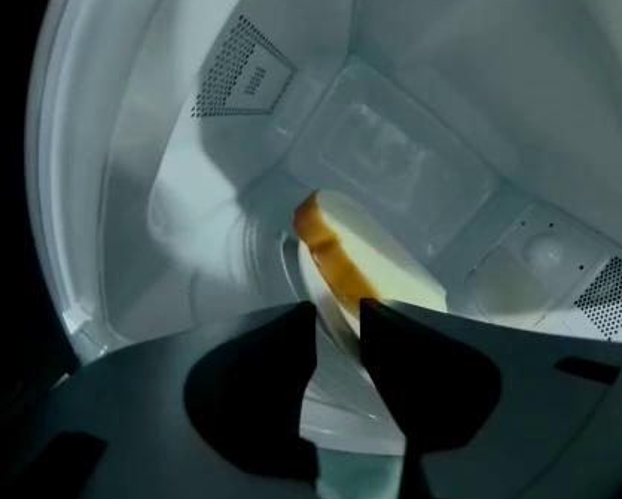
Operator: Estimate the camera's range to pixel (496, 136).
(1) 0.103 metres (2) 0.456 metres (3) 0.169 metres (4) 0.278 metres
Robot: (3)
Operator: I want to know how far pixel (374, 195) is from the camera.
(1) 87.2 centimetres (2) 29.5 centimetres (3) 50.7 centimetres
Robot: (2)
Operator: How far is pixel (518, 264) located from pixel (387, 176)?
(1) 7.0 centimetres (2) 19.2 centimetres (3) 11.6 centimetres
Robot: (2)
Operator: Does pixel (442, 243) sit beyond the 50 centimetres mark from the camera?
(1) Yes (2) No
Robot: (2)
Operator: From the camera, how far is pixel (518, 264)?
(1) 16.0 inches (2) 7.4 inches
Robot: (2)
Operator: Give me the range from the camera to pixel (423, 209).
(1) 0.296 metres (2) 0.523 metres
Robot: (1)
